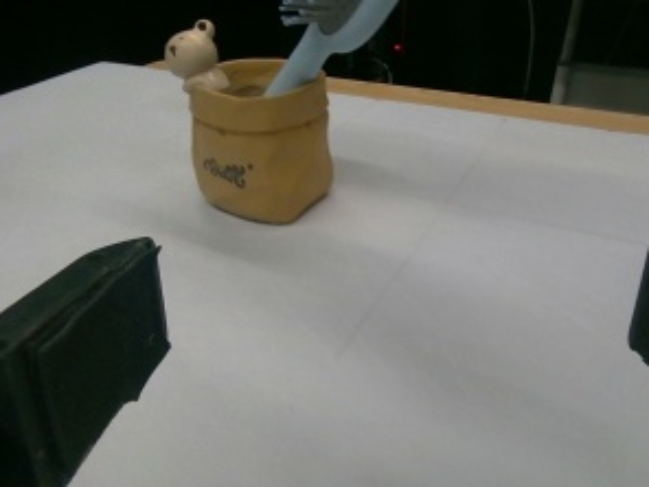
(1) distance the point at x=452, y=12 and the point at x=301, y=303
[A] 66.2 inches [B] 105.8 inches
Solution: [A]
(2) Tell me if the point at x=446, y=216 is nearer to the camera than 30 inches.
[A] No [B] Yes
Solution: [B]
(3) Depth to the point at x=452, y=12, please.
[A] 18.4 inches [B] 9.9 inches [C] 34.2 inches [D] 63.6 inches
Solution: [D]
